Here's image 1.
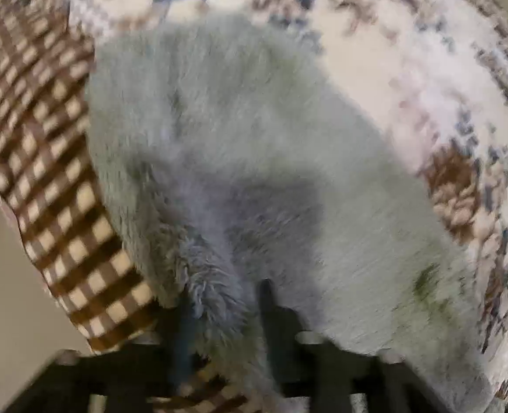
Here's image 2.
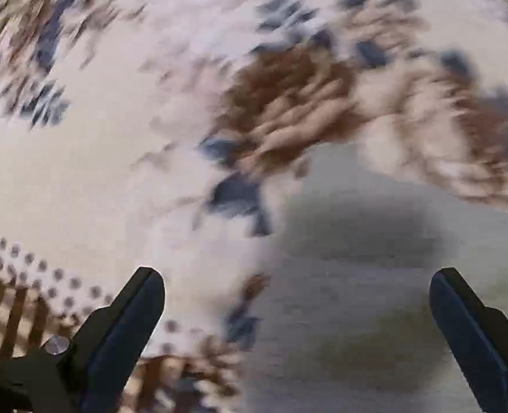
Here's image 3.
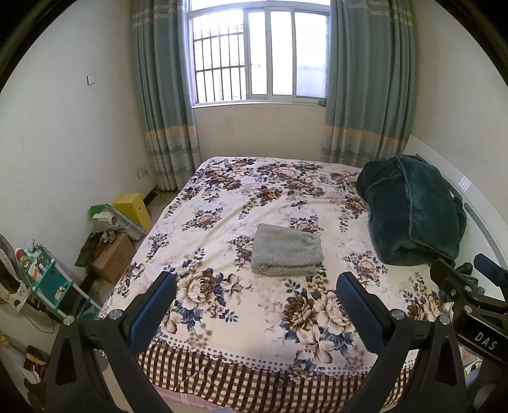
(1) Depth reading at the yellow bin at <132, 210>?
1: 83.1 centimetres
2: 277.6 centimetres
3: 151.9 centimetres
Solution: 3: 151.9 centimetres
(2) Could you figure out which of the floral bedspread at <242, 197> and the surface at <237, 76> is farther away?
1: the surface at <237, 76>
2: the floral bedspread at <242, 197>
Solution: 1: the surface at <237, 76>
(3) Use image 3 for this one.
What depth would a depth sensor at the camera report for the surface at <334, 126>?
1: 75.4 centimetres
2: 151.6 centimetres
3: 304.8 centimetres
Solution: 2: 151.6 centimetres
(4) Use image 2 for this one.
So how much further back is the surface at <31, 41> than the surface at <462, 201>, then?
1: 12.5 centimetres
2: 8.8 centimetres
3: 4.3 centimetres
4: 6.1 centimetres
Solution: 2: 8.8 centimetres
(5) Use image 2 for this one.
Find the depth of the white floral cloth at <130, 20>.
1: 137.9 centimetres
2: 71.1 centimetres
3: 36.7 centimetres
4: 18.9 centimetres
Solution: 3: 36.7 centimetres
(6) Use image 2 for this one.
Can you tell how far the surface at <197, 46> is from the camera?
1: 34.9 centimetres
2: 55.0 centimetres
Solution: 1: 34.9 centimetres
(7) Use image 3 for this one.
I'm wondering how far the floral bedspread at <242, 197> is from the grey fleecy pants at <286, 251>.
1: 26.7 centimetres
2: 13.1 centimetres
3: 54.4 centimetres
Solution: 3: 54.4 centimetres
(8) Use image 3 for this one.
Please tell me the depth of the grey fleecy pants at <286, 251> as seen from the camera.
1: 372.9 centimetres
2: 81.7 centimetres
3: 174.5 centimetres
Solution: 2: 81.7 centimetres
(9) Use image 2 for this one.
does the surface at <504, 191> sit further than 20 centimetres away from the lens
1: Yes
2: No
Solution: 1: Yes
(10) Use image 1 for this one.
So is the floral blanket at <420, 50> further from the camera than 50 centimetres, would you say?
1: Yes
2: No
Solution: 2: No
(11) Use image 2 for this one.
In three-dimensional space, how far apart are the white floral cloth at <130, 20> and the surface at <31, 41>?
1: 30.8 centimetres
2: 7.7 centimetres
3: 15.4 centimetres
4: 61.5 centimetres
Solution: 3: 15.4 centimetres
